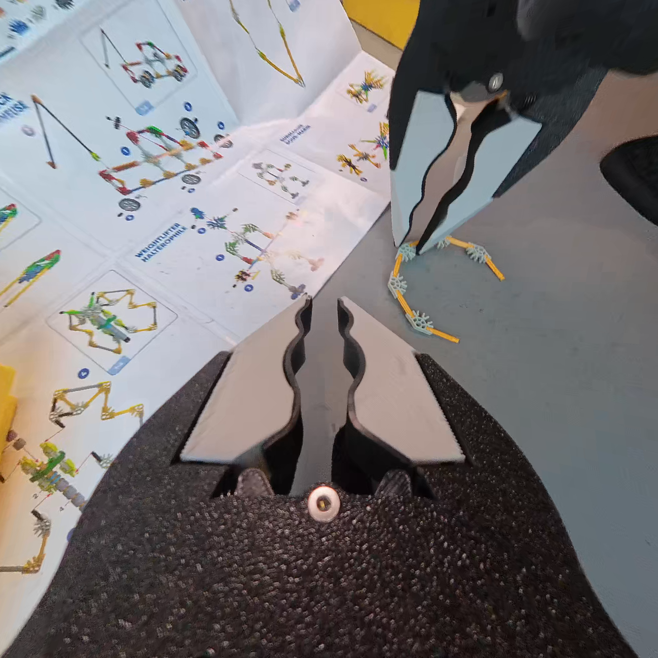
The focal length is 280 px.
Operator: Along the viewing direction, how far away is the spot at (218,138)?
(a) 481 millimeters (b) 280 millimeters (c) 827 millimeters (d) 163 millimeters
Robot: (b)
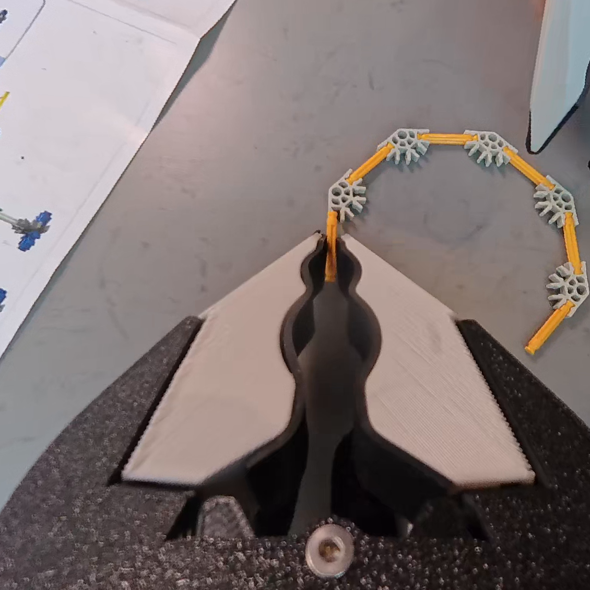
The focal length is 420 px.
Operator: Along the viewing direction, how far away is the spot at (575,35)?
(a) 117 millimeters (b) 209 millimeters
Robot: (a)
